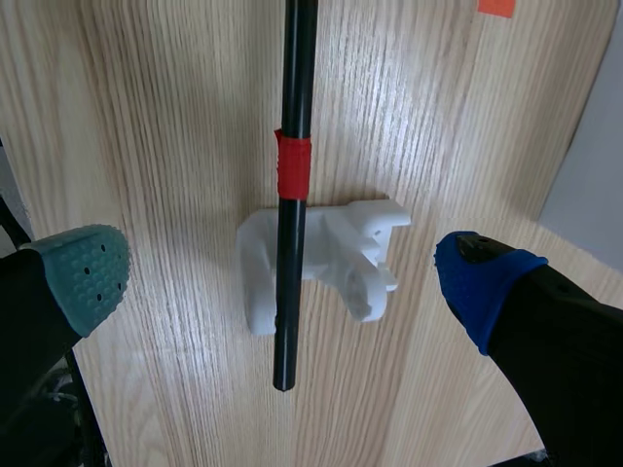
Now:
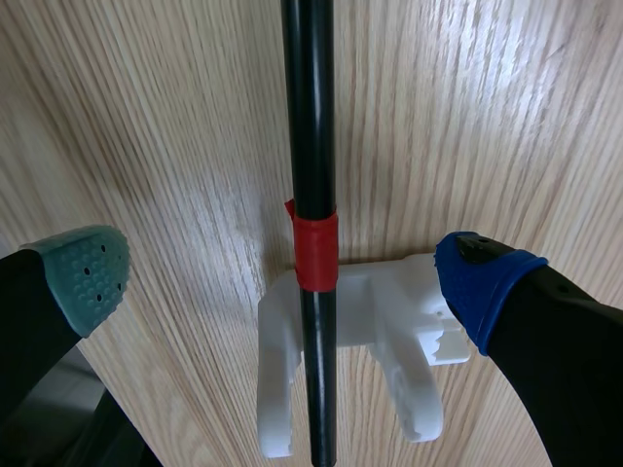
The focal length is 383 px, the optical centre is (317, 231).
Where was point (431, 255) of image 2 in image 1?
[367, 202]
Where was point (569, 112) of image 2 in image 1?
[453, 99]
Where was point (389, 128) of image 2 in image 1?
[341, 97]
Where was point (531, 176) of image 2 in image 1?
[432, 144]
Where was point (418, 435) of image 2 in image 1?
[369, 309]
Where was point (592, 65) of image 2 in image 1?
[463, 69]
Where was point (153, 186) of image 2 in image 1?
[160, 123]
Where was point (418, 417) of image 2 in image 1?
[370, 290]
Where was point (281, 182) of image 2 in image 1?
[262, 131]
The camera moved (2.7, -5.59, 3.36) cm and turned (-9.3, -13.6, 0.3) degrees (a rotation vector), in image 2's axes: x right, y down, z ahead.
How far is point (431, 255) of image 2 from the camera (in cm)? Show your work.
Match in image 1: (367, 202)
Lens distortion: small
Corrected for the turn = (367, 202) rotated by (9.3, 13.6, -0.3) degrees = (467, 133)
Disparity in y = 133 - 255 = -122 px
Pixels from centre = 133 - 231 = -98 px
Depth = (focal length × move down - pixels from centre × move ahead) / disparity = (383 × (-5.59) - (-98) × 3.36) / (-122) = (-2140.97 - (-329.28)) / (-122) = -1811.69 / (-122) = 14.8 cm
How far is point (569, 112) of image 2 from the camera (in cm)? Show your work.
Match in image 1: (453, 99)
Lens distortion: small
Corrected for the turn = (453, 99) rotated by (9.3, 13.6, -0.3) degrees = (583, 0)
Disparity in y = 0 - 112 = -112 px
Pixels from centre = 0 - 231 = -231 px
Depth = (focal length × move down - pixels from centre × move ahead) / disparity = (383 × (-5.59) - (-231) × 3.36) / (-112) = (-2140.97 - (-776.16)) / (-112) = -1364.81 / (-112) = 12.2 cm
